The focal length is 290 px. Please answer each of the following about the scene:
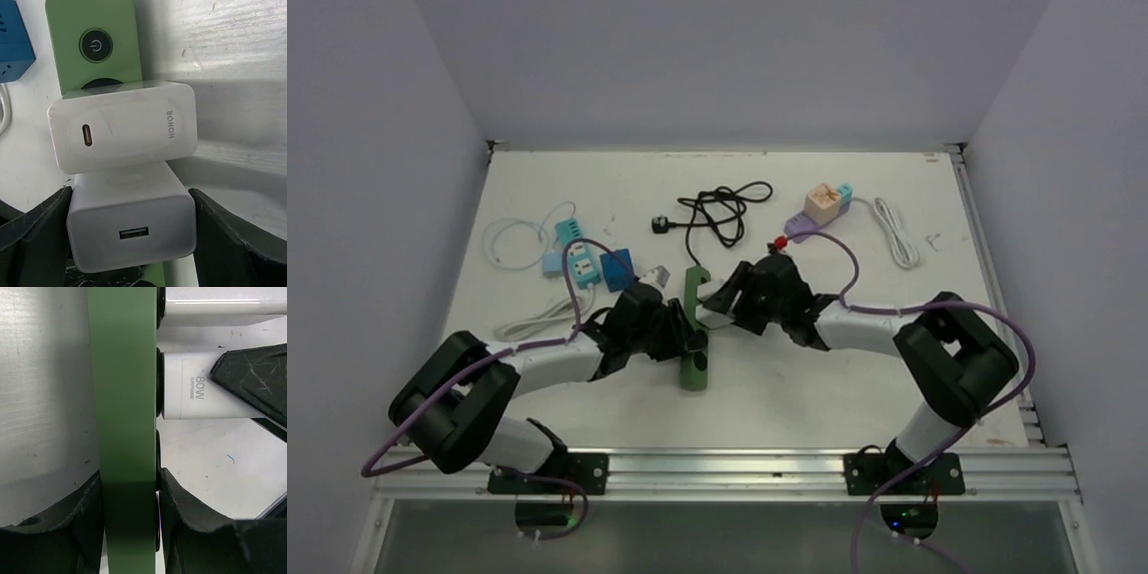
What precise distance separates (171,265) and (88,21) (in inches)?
6.80

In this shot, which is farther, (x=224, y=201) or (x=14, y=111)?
(x=14, y=111)

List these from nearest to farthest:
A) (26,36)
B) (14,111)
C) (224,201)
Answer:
(224,201) → (26,36) → (14,111)

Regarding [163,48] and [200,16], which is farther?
[163,48]

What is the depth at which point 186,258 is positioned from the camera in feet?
0.654

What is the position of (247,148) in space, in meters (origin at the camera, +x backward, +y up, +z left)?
(-0.148, -0.003, -0.052)

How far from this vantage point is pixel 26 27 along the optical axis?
0.268m

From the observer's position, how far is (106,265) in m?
0.116

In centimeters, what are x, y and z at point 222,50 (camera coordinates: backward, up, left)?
(-14.4, 4.4, -3.8)

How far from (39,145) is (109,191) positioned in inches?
8.75

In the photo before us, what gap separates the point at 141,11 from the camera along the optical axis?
0.172 metres

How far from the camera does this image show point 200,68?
0.155 meters

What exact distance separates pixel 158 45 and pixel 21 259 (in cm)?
13.4

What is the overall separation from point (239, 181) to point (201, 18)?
0.085 meters

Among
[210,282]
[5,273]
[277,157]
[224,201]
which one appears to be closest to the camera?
[5,273]

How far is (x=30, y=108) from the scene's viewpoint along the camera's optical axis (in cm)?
30.8

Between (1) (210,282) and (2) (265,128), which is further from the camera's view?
(2) (265,128)

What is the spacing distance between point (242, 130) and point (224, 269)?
0.077m

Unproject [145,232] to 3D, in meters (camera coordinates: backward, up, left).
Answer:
(-0.114, -0.035, -0.001)

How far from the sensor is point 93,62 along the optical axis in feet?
0.522

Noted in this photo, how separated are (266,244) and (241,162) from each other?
79mm

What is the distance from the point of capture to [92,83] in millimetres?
161

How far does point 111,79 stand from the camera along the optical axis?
161 millimetres
